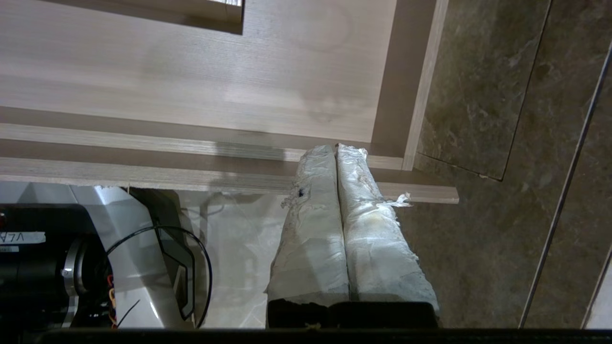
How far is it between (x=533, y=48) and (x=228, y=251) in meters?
0.732

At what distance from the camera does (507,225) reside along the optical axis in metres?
0.402

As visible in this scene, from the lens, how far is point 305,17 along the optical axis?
0.466m

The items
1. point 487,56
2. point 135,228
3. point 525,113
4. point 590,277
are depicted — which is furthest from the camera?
point 135,228

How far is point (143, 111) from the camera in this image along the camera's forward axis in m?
0.459

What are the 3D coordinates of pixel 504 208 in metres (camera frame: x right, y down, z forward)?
(0.264, 0.045, 0.406)

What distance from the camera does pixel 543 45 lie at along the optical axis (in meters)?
0.365

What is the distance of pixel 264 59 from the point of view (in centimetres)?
47.2

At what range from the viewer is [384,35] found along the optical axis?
0.496 meters

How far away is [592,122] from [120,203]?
2.114 ft

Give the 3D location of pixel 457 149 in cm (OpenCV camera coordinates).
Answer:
(24.7, -4.1, 50.1)

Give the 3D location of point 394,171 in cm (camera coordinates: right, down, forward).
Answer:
(12.5, -0.5, 43.7)

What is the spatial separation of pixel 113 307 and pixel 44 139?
39.1cm

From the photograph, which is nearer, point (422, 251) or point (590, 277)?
point (590, 277)

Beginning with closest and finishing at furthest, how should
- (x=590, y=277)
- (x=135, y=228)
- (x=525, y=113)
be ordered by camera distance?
1. (x=590, y=277)
2. (x=525, y=113)
3. (x=135, y=228)

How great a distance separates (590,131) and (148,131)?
1.655ft

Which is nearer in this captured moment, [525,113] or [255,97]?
[525,113]

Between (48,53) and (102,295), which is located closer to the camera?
(48,53)

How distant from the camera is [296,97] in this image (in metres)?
0.498

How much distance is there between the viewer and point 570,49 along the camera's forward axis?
335 millimetres

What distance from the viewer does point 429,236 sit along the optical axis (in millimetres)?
560

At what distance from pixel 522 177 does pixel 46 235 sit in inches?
28.50

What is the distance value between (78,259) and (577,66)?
0.799 m
